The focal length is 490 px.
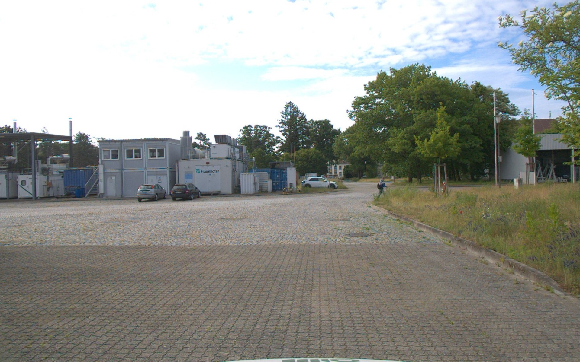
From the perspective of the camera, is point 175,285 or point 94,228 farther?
point 94,228

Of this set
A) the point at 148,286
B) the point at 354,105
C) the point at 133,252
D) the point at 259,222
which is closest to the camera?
the point at 148,286

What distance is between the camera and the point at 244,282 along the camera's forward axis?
282 inches

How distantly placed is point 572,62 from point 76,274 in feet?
29.0

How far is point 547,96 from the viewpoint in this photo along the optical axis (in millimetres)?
8703

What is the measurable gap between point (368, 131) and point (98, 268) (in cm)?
6550

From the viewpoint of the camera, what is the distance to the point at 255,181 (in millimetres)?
51308

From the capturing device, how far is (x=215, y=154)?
50816mm

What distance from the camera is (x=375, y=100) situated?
7718cm

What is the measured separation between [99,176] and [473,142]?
1700 inches

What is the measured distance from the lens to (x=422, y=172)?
76.1 meters

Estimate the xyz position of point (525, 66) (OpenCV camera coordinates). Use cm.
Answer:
(404, -186, 854)

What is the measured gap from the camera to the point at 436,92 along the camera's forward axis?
6241cm

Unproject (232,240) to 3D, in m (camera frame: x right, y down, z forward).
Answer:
(-1.54, 1.48, 12.13)

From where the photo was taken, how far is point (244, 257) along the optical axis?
956 centimetres

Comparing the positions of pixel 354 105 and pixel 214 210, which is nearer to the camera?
pixel 214 210

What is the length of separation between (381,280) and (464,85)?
2387 inches

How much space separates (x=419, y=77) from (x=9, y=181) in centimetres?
5297

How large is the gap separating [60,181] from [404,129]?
1694 inches

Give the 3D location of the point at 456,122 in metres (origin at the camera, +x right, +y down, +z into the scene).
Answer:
(20.16, -6.55, 60.79)

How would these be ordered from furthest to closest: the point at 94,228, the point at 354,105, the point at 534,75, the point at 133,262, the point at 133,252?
the point at 354,105 > the point at 94,228 > the point at 133,252 > the point at 133,262 > the point at 534,75

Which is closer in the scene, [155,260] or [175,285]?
[175,285]

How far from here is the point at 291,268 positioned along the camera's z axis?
8317 millimetres
